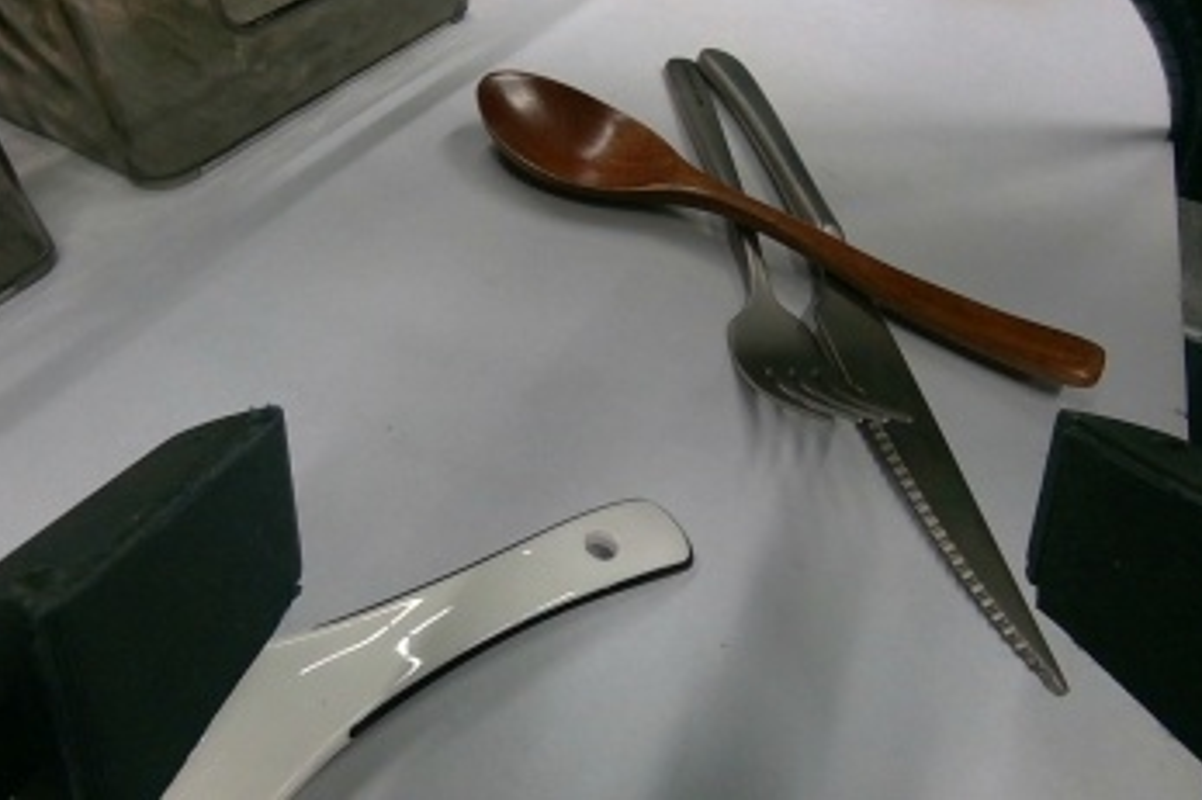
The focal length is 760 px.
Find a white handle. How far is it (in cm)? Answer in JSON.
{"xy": [327, 673], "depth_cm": 12.7}
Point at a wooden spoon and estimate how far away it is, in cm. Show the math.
Position in the image: (562, 133)
Edges: (478, 96), (1072, 387)
Size in the image = √((1072 - 478)² + (387 - 96)²) = 661 px
True size ≈ 17.6 cm
Depth = focal length × true size / size in the image = 760 × 17.6 / 661 = 20.2 cm
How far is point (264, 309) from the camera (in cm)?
18.0
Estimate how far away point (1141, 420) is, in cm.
18.6
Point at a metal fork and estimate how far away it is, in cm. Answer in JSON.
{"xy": [788, 368], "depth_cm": 17.9}
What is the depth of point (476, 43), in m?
0.277
